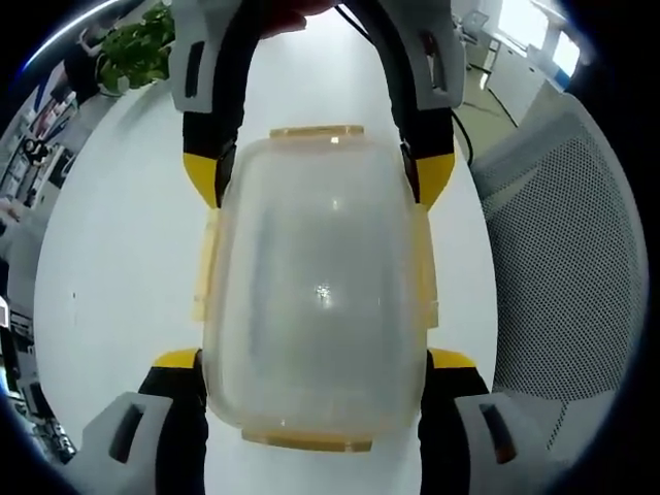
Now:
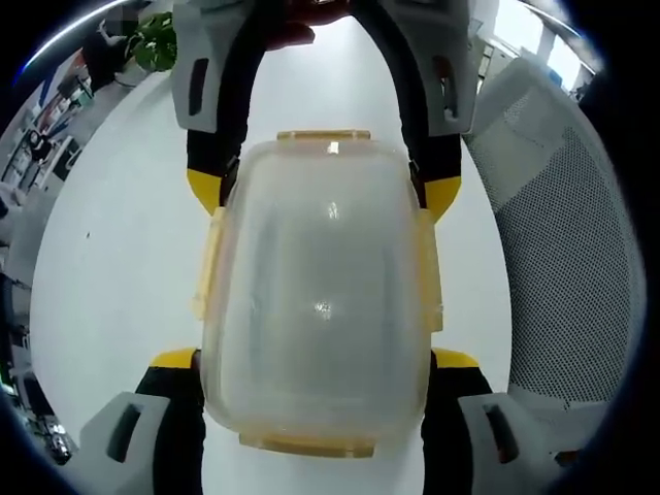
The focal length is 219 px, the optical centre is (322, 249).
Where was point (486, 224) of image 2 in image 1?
[483, 338]
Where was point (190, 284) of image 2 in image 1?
hidden
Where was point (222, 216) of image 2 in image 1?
moved
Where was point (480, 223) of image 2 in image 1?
[476, 339]
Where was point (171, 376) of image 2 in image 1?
on the gripper
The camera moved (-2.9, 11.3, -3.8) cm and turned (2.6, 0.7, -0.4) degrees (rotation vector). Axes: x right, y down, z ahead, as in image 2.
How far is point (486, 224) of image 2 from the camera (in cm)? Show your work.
In image 1: (483, 338)
Lens distortion: too large to triangulate
Depth ~ 17.9 cm
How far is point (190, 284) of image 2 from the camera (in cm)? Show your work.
In image 1: hidden, so can't triangulate
Depth ~ 17.4 cm
